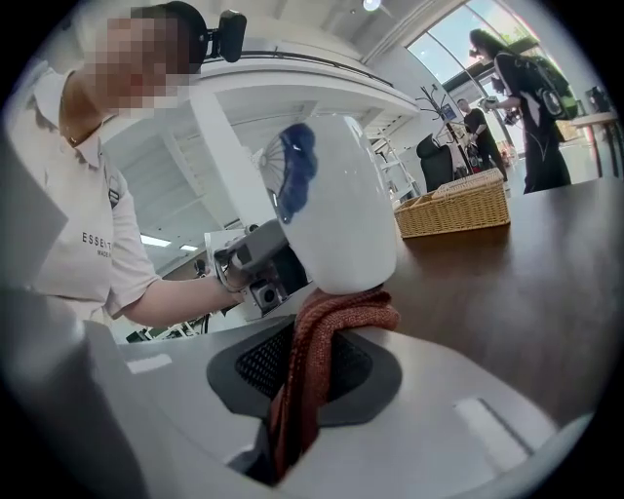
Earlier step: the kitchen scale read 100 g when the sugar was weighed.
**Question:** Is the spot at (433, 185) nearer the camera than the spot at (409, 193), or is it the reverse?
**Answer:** The spot at (433, 185).

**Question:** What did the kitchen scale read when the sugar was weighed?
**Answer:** 100 g

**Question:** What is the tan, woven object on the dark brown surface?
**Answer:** A wicker basket

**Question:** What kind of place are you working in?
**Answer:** A bright indoor room with white walls and large windows.

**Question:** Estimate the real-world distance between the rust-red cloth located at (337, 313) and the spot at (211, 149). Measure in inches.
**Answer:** Approx. 47.9 inches.

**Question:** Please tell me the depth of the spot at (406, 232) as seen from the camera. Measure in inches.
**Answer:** Approx. 16.0 inches.

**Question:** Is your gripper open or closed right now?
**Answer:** Closed, gripping something

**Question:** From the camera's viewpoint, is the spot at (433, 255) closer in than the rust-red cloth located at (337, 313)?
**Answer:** No.

